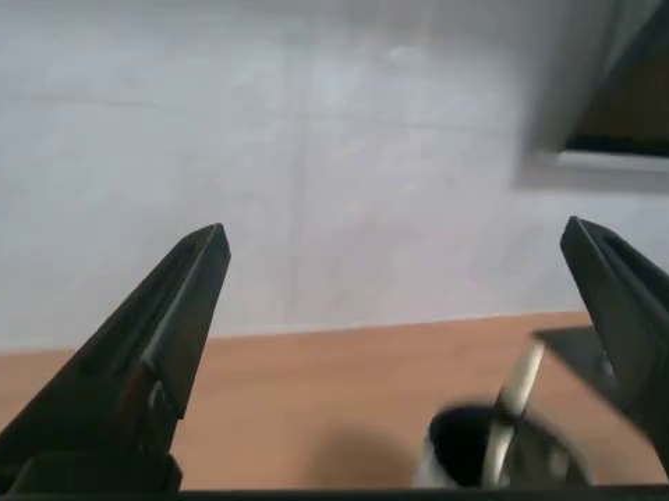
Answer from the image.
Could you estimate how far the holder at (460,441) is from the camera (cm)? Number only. 40
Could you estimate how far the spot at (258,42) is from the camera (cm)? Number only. 63
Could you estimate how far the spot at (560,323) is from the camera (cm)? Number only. 96
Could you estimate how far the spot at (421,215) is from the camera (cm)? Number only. 81
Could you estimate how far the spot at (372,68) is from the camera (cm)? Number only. 68
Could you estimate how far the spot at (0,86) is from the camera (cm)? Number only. 58
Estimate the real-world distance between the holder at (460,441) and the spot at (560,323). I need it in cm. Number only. 68
